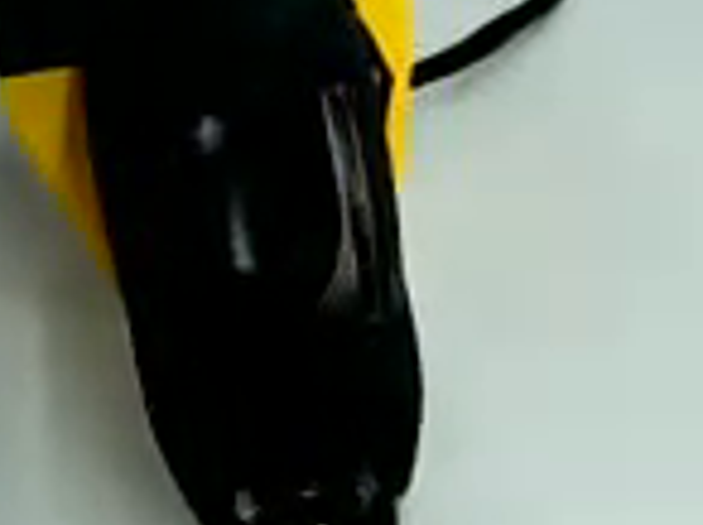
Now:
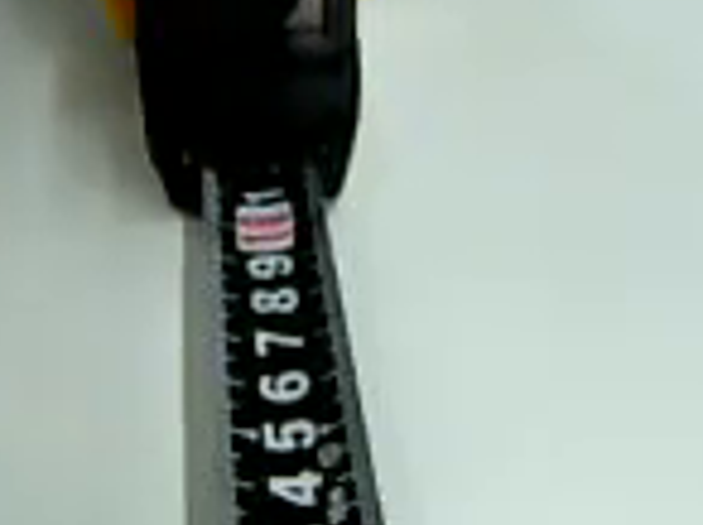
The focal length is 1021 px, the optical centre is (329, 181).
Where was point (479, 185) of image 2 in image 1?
[562, 409]
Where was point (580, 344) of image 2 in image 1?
out of view
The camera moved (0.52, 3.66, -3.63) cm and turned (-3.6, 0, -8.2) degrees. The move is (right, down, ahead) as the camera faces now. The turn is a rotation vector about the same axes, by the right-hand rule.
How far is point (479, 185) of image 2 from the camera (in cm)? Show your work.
In image 1: (562, 409)
Lens distortion: too large to triangulate
Depth by eye: about 22.6 cm
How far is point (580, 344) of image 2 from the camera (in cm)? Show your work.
In image 1: out of view, so can't triangulate
Depth by eye: about 18.6 cm
